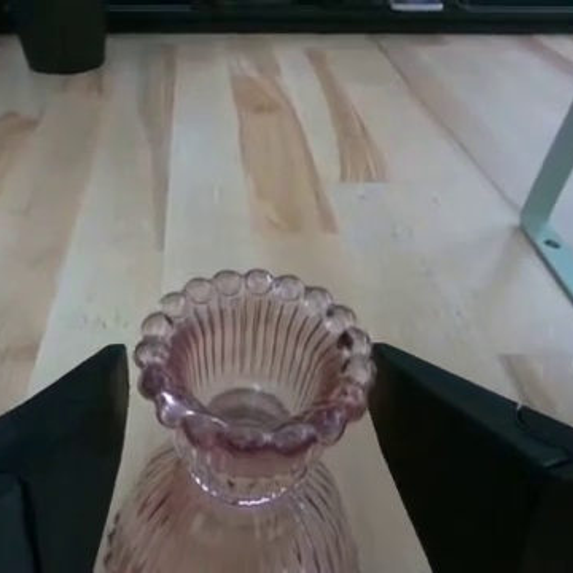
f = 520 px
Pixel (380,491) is 0.00 meters above the table.
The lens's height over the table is 0.15 meters.
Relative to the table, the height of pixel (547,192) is 0.02 meters.
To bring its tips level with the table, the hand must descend 0.07 meters.
